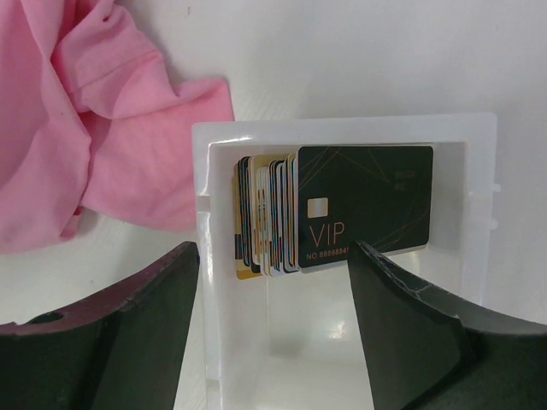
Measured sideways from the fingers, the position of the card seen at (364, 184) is 0.044 metres to the right.
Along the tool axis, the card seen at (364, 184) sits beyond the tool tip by 0.039 metres.
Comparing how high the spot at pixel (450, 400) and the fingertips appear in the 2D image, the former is lower.
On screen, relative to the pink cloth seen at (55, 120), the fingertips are lower.
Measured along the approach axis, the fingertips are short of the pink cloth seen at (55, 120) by 0.115 metres.
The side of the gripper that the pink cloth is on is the left.
